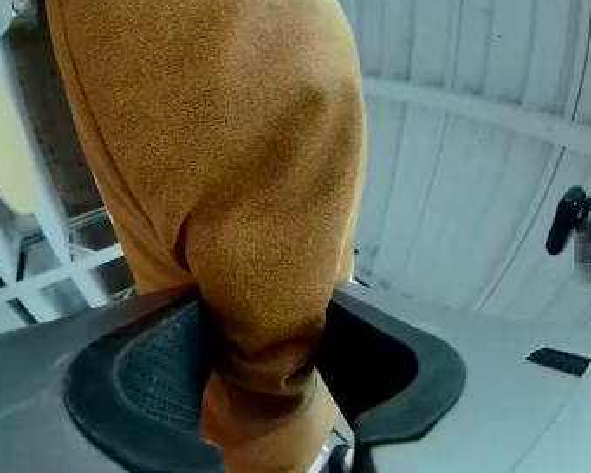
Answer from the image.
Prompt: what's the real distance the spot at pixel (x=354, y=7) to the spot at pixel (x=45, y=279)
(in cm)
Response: 299.7

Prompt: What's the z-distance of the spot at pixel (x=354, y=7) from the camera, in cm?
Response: 147.4

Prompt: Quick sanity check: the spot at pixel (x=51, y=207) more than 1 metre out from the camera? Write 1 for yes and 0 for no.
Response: 1

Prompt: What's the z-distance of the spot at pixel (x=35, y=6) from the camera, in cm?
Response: 62.3

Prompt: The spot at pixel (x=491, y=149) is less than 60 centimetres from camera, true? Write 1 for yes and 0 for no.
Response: 0

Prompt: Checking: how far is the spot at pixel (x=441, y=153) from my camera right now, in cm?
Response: 171.2

